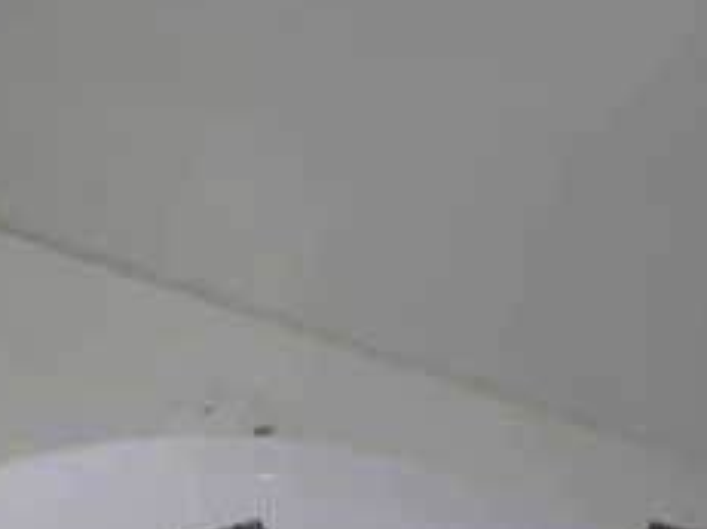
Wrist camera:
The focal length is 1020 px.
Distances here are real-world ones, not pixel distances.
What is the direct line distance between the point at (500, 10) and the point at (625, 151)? 103 millimeters.
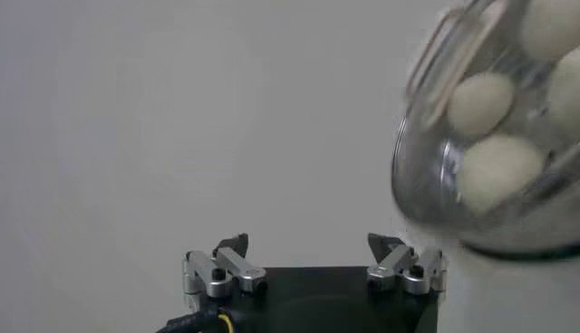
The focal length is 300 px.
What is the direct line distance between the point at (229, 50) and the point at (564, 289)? 616 millimeters.
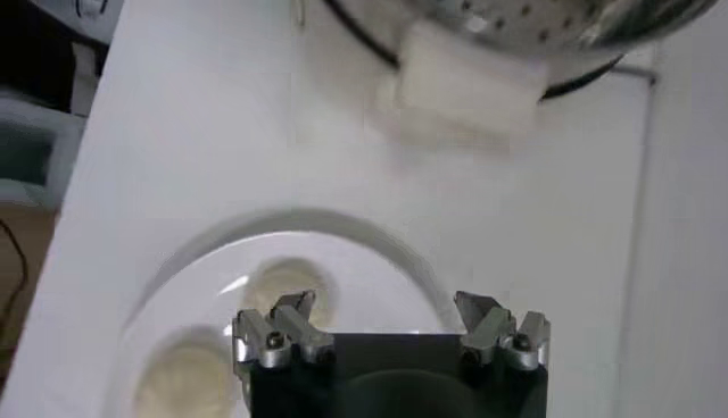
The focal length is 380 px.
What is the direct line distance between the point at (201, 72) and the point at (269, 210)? 150 millimeters.
